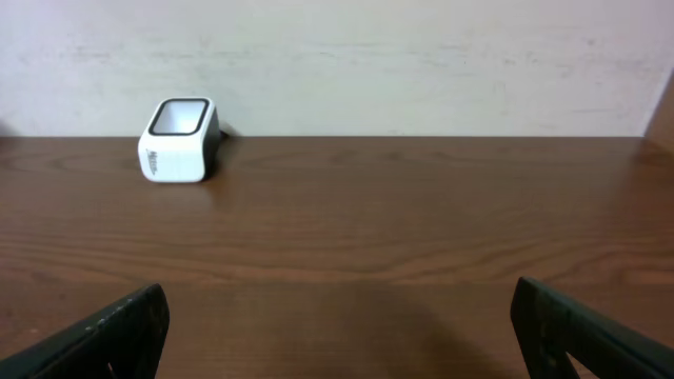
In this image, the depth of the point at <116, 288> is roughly 30.8 cm.
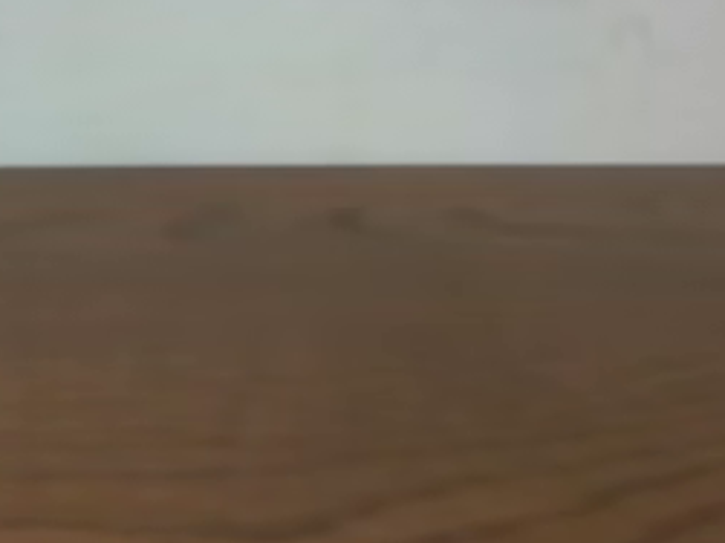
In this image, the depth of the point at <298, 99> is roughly 58.5 cm.
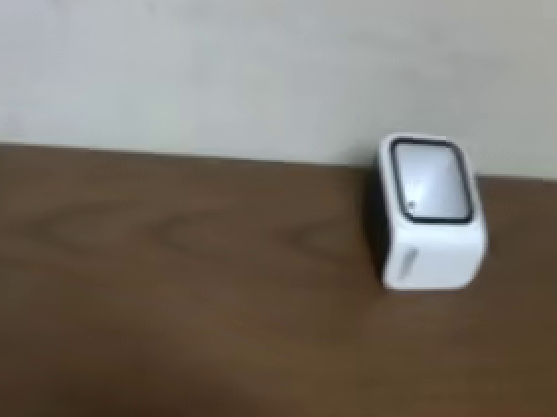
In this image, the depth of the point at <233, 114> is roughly 60.9 cm.
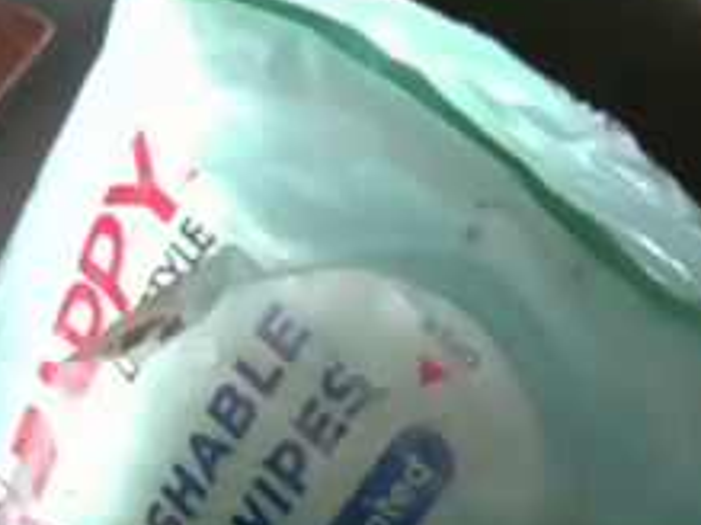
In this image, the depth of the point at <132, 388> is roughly 7.9 cm.
